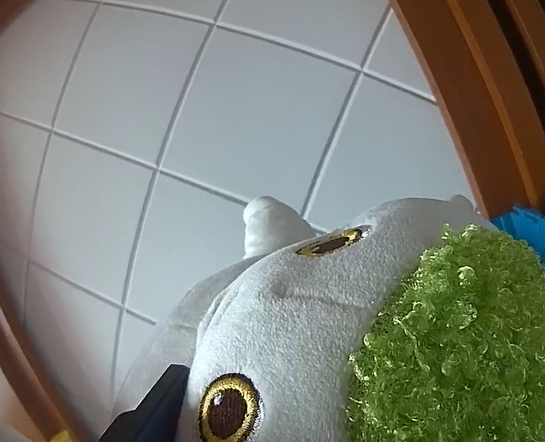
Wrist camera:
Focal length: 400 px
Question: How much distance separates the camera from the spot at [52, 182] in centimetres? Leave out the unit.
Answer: 112.6

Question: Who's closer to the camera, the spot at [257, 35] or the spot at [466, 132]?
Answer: spot at [466, 132]

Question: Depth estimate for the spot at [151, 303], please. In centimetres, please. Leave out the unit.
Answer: 111.9

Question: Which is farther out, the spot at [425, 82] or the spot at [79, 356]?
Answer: spot at [79, 356]

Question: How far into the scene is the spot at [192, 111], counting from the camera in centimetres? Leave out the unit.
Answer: 103.1

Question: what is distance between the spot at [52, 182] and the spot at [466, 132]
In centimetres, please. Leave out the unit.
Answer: 118.8

